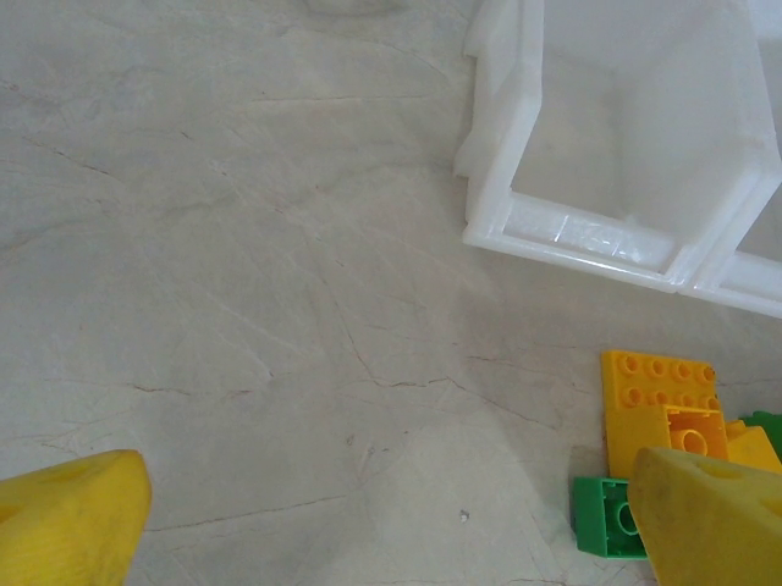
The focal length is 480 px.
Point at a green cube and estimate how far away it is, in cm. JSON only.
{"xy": [606, 531], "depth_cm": 20.2}
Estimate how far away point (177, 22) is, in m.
0.25
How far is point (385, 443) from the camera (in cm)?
21.2
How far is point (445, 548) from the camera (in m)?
0.20
